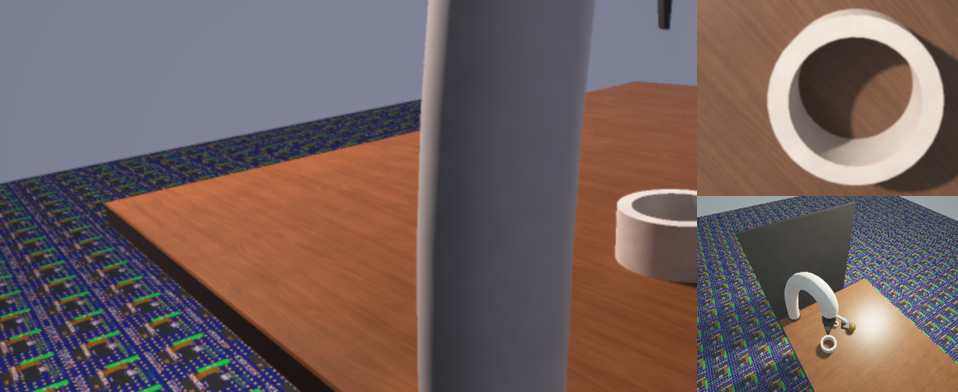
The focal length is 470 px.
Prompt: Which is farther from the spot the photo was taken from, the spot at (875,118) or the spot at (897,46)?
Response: The spot at (875,118)

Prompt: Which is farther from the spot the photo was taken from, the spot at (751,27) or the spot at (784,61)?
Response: The spot at (751,27)

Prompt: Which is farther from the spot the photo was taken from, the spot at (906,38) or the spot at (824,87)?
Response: The spot at (824,87)

